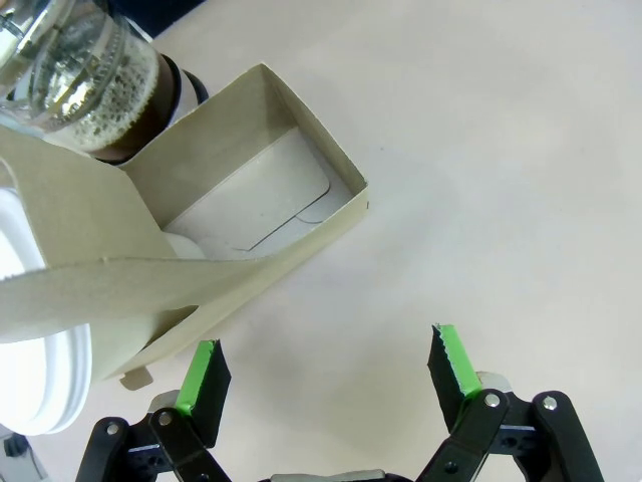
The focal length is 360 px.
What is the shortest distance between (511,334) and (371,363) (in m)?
0.10

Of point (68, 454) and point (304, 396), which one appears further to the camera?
point (68, 454)

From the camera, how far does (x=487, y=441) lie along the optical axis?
0.237 feet

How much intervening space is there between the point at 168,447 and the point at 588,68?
1.195 feet

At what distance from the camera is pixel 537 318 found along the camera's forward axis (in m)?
0.22

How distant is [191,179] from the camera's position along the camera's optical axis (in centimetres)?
23.2

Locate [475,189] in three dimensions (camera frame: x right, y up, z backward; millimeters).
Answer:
(106, 39, -231)

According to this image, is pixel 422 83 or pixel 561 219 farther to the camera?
pixel 422 83

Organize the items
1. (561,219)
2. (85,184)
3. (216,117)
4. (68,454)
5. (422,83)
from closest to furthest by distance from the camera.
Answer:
(85,184), (216,117), (561,219), (422,83), (68,454)

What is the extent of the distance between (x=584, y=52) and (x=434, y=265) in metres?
0.24

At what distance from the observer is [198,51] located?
273mm

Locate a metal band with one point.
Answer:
(95, 59)

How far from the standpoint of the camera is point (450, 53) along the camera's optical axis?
9.50 inches

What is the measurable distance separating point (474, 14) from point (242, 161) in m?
0.23

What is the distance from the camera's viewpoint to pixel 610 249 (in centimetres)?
21.1

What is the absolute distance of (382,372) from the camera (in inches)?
9.08

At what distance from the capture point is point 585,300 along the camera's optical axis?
0.21m

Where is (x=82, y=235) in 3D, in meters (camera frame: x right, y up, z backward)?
(-0.081, 0.004, -0.106)
